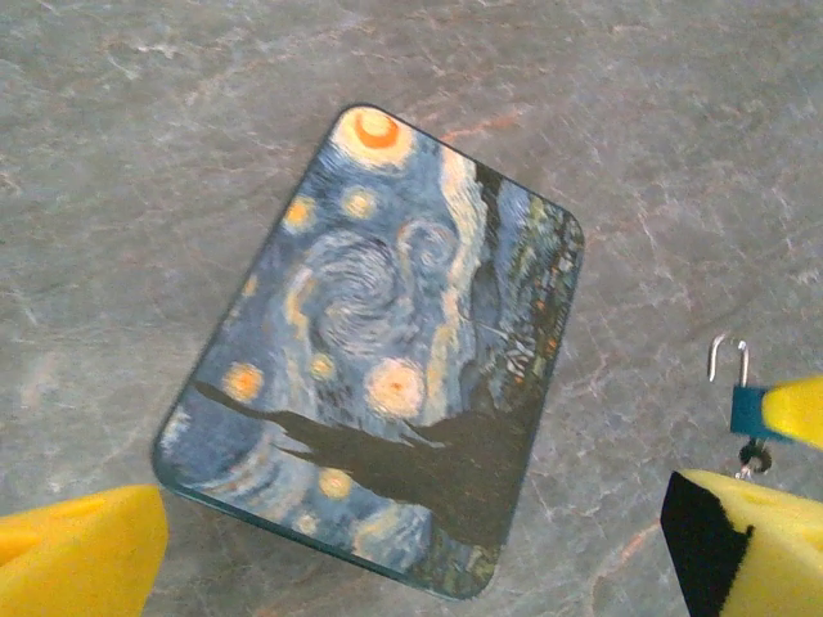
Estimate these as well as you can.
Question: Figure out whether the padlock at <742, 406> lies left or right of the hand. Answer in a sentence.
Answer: I'm going with right.

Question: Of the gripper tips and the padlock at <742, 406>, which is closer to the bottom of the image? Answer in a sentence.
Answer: The gripper tips are closer to the bottom edge than the padlock at <742, 406>.

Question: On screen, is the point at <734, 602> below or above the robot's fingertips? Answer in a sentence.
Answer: In the photo, the point at <734, 602> is below the robot's fingertips.

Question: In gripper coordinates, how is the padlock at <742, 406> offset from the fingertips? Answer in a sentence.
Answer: Move the gripper 15.9 cm right, 7.5 cm down and 13.0 cm forward.

